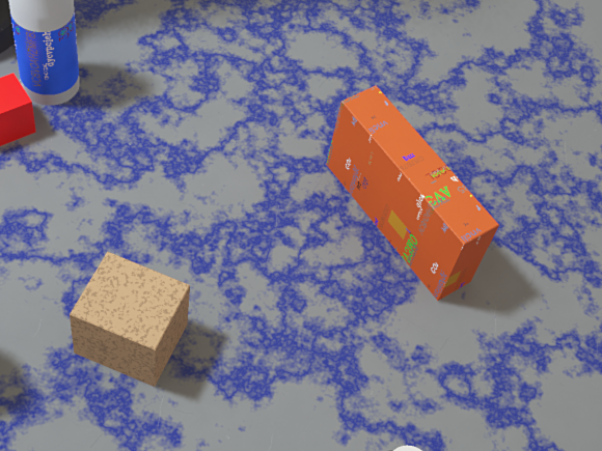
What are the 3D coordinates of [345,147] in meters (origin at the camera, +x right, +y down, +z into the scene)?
(0.040, -0.070, 0.958)

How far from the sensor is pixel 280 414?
2.816 feet

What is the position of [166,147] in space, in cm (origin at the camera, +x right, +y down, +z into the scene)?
(-12.6, -7.3, 99.2)

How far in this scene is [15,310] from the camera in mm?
880

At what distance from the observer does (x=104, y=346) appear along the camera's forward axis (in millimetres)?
833

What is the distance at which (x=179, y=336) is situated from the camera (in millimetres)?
876

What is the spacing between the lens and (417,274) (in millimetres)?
945

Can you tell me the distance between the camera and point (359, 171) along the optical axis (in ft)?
3.130

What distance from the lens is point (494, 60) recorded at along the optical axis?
43.59 inches

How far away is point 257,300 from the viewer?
2.999 ft

